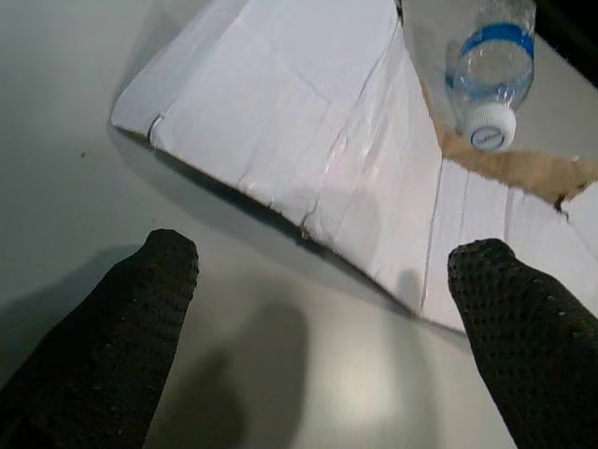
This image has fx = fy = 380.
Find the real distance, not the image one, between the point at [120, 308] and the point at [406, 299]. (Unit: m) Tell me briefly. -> They're about 0.106 meters apart.
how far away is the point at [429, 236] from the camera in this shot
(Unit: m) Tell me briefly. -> It's roughly 0.161 meters from the lens.
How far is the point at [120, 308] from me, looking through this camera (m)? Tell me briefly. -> Roughly 0.063 meters from the viewpoint.
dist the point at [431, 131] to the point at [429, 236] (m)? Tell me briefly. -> 0.053 meters
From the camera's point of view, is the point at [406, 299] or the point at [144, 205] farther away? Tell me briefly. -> The point at [406, 299] is the farther one.
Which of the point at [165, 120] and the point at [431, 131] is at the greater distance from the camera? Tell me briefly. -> The point at [431, 131] lies farther out.
